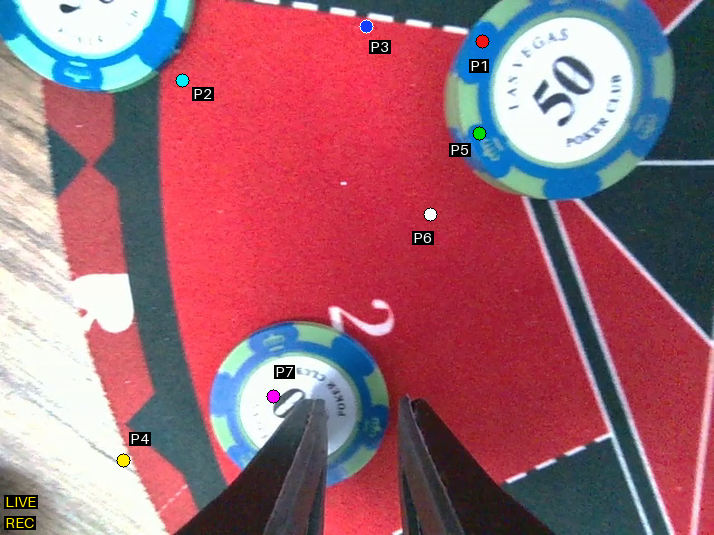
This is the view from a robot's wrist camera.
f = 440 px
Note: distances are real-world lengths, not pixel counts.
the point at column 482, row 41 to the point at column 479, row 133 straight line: 16mm.
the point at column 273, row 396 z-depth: 96mm.
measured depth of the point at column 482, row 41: 79mm.
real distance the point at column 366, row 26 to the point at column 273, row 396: 80mm.
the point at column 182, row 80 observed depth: 89mm.
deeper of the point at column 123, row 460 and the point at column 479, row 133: The point at column 123, row 460.
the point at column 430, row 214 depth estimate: 93mm.
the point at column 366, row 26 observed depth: 87mm.
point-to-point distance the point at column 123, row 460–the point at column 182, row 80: 89mm.
